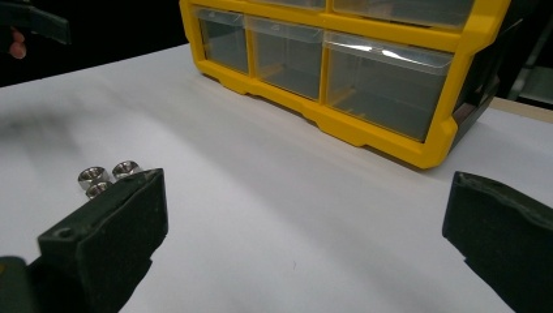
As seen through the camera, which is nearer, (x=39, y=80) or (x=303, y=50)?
(x=303, y=50)

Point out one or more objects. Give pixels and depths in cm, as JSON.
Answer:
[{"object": "nuts", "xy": [103, 178], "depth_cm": 25.6}, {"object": "organiser", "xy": [364, 72], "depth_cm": 26.8}]

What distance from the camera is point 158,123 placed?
351 millimetres

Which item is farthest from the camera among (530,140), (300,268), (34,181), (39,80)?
(39,80)

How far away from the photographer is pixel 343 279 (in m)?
0.181

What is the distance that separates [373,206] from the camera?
0.230 meters

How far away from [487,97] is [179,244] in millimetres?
321

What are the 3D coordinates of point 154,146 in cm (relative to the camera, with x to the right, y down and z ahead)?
(-13.3, -1.1, 31.0)

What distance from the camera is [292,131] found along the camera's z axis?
1.071 feet

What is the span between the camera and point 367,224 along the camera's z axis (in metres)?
0.215

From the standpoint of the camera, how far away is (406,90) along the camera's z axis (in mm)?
248

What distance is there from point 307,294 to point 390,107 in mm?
183

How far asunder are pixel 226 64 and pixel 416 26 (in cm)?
28.3

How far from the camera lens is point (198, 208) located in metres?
0.236

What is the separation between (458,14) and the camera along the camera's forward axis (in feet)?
0.638

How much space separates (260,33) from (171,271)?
0.923ft

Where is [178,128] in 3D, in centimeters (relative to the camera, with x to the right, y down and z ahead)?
(-11.8, -3.4, 34.0)

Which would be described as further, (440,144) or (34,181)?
(34,181)
